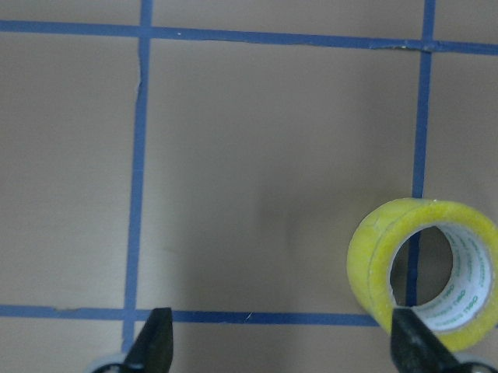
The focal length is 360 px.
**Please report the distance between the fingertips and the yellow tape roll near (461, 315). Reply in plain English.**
Straight-line range from the fingertips to the yellow tape roll near (461, 315): 7.9 in.

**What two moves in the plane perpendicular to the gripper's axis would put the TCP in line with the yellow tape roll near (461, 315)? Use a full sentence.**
The sideways and vertical offset from the gripper's axis to the yellow tape roll near (461, 315) is 6.0 in right and 2.2 in down.

